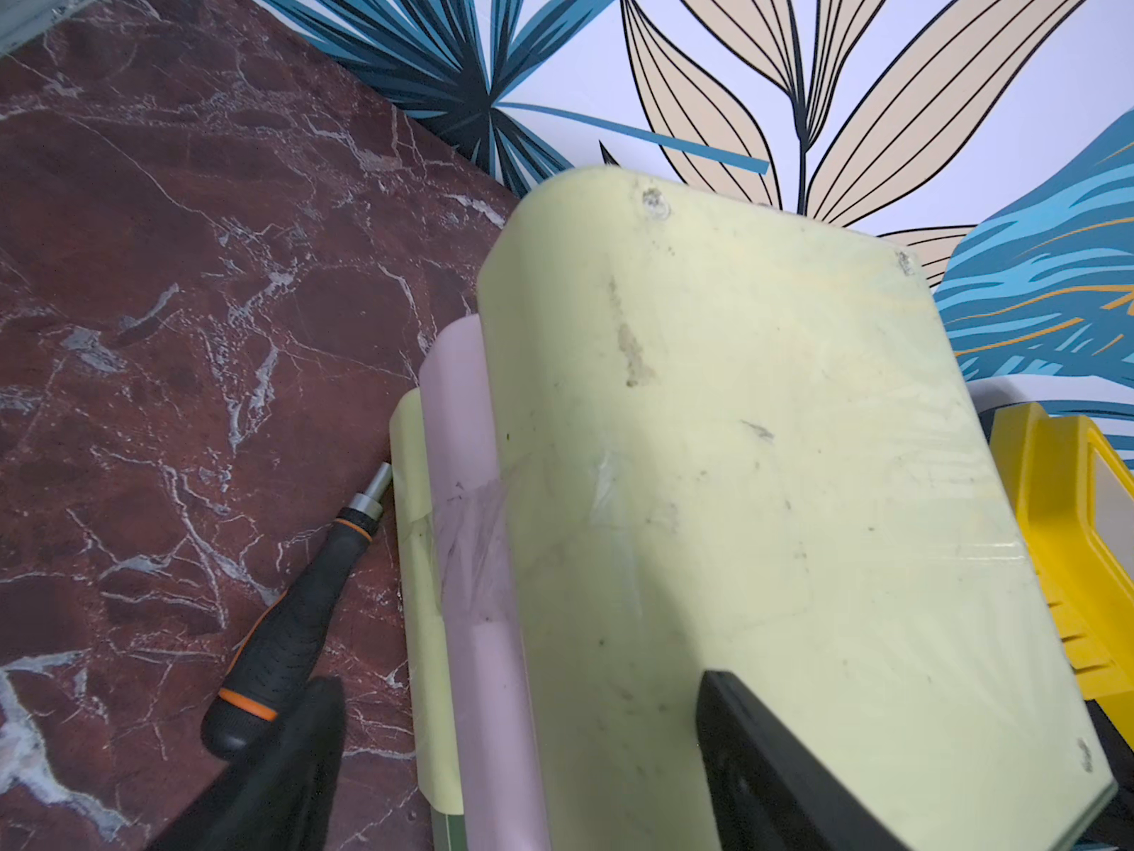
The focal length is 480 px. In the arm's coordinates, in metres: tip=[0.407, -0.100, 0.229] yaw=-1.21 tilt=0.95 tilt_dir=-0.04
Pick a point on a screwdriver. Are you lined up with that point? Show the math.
Screwdriver: pixel (281, 648)
Where the gripper would land if lowered vertically: (339, 652)
Gap right in the picture ≈ -0.032 m
Gap up in the picture ≈ 0.003 m
Picture right, in the arm's axes = (cos(yaw), sin(yaw)) = (cos(-1.21), sin(-1.21)) = (0.353, -0.936)
Picture up, in the arm's axes = (-sin(yaw), cos(yaw)) = (0.936, 0.353)
Move = gap right × picture right + gap up × picture up = -0.032 × (0.353, -0.936) + 0.003 × (0.936, 0.353) = (-0.008, 0.031) m
New position = tip + move = (0.407, -0.100) + (-0.008, 0.031) = (0.399, -0.069) m
Distance to move = √((-0.008)² + 0.031²) = 0.032 m
Lined up (within 0.02 m)? 0.032 ≥ 0.02, so no
